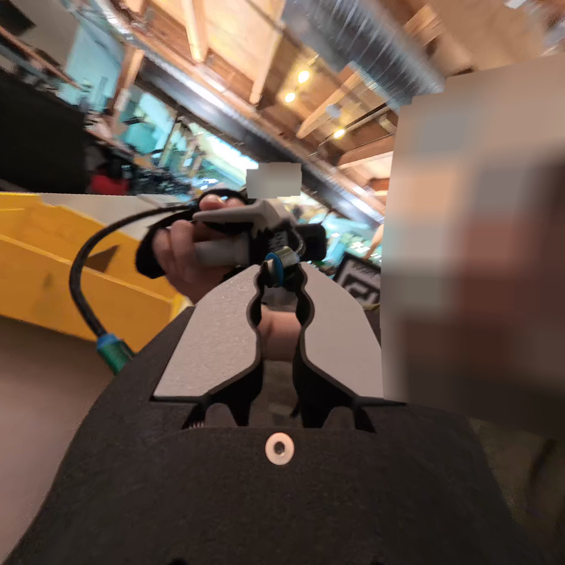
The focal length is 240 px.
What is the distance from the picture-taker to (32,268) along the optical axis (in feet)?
0.890

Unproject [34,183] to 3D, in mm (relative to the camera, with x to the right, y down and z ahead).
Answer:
(-1114, -445, 1065)

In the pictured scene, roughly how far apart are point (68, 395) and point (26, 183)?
1312mm

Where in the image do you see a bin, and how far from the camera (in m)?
(46,259), 0.270 m

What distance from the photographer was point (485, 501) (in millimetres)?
46

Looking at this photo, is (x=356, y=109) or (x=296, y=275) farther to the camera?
(x=356, y=109)

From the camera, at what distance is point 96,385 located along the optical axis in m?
0.273

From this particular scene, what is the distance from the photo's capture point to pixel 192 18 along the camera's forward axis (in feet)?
11.929

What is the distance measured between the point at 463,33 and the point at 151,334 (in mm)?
2898

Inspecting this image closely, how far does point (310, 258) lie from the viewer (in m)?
0.273

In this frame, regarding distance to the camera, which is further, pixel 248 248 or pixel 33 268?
pixel 33 268

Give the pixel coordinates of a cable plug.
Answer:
(276,270)

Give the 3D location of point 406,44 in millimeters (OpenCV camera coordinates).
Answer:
(995, -1910, 1906)

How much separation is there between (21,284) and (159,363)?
0.337m

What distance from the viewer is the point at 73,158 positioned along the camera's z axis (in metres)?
1.230

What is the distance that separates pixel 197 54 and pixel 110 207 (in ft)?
17.384

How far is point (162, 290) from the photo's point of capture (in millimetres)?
478

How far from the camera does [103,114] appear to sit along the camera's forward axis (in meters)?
4.131

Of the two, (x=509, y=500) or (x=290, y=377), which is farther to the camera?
(x=290, y=377)
